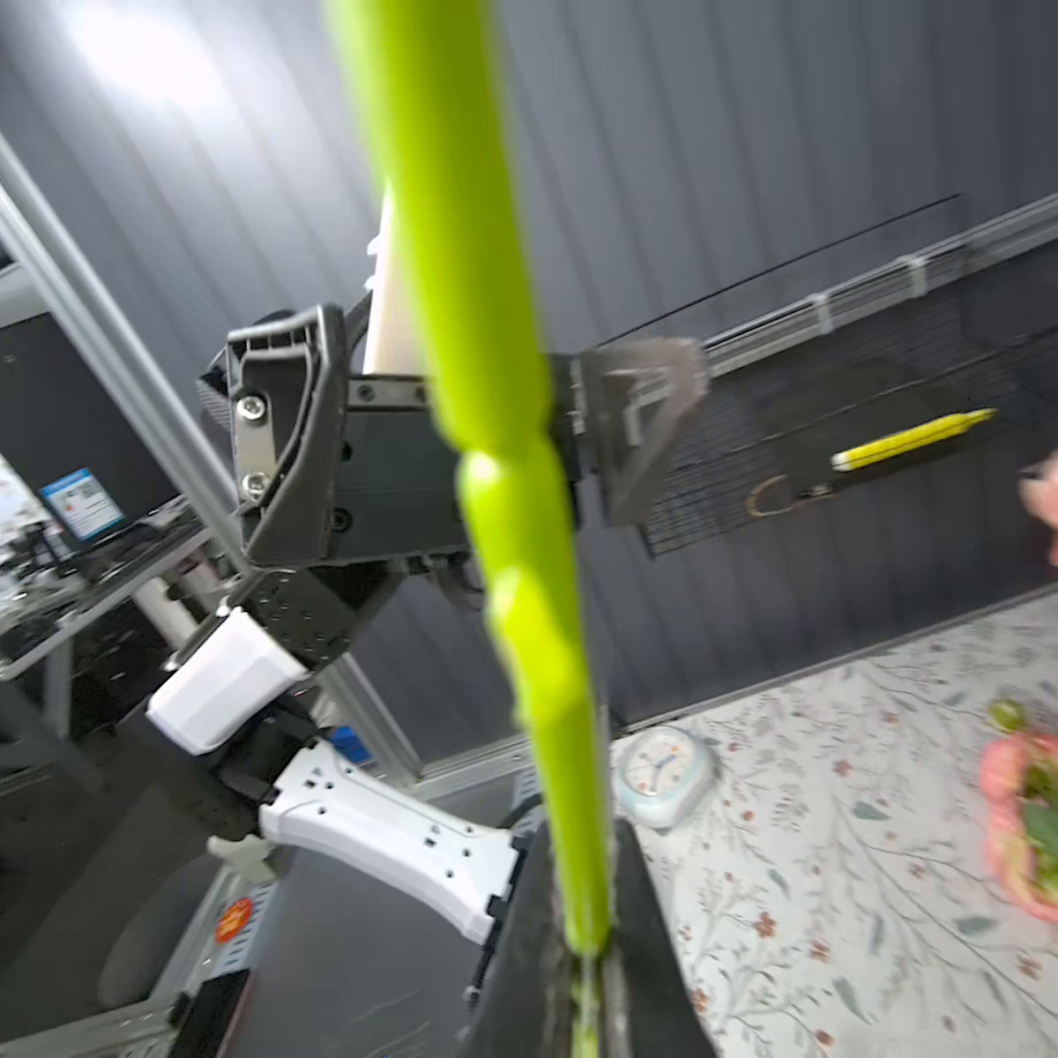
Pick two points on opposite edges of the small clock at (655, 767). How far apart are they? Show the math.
Actual size ≈ 9.6 cm
Endpoints: (630, 746), (697, 804)
Apparent size = √((697 - 630)² + (804 - 746)²) = 89 px
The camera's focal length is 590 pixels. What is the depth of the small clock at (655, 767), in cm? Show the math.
Depth = focal length × actual size / apparent size = 590 × 9.6 / 89 = 63.6 cm
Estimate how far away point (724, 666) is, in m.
0.773
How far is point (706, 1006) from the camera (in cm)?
47.2
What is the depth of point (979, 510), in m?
0.685
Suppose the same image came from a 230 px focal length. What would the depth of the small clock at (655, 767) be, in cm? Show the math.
Depth = focal length × actual size / apparent size = 230 × 9.6 / 89 = 24.8 cm
